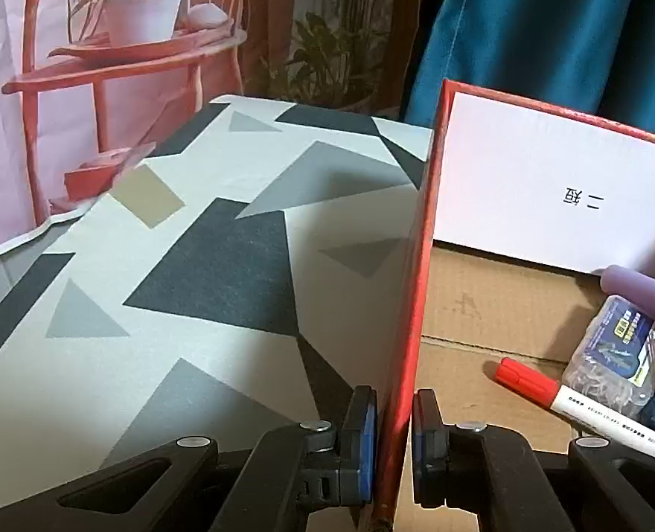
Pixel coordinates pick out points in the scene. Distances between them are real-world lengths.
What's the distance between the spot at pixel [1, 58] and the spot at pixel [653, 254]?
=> Just about 86.3 centimeters.
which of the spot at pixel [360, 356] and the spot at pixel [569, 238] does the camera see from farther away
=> the spot at pixel [569, 238]
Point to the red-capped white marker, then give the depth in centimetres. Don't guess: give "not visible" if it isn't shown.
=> [606, 422], 27.3 centimeters
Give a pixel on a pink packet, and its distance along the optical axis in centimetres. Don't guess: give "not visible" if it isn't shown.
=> not visible
